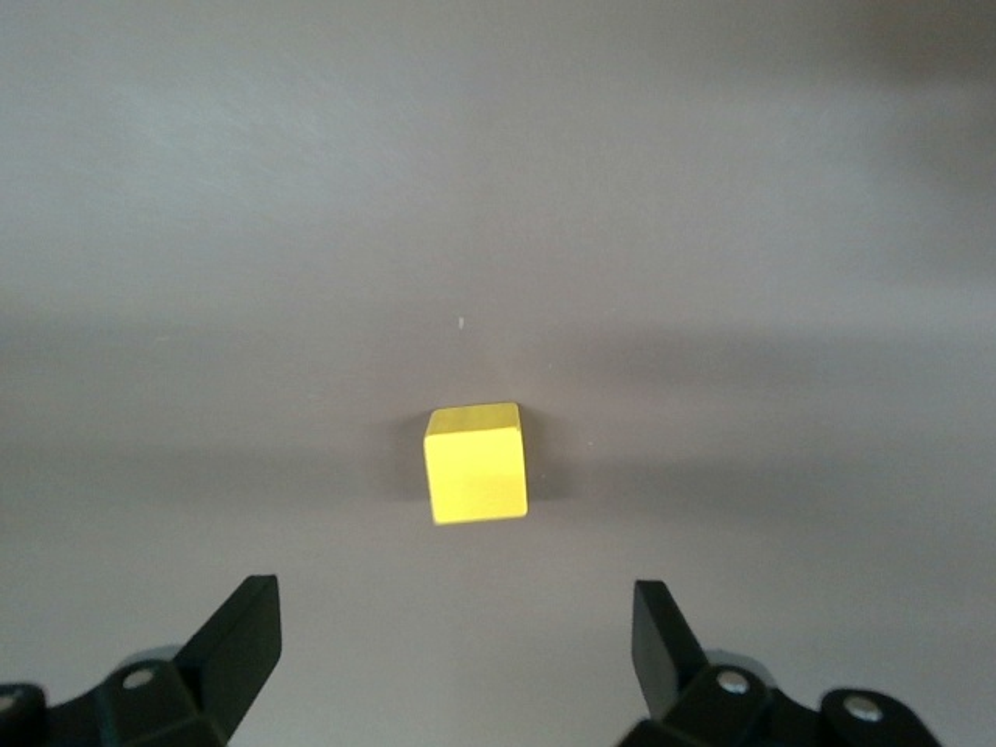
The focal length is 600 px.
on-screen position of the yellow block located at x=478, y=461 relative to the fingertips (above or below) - above
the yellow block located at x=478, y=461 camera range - 12.2 inches
